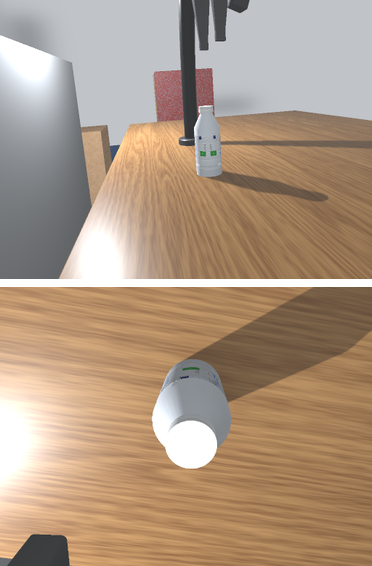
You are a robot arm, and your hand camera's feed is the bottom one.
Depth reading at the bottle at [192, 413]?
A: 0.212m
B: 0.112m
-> A
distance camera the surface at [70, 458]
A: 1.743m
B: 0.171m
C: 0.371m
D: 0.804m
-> C
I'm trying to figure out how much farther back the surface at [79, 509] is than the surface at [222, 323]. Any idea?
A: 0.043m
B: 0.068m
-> B
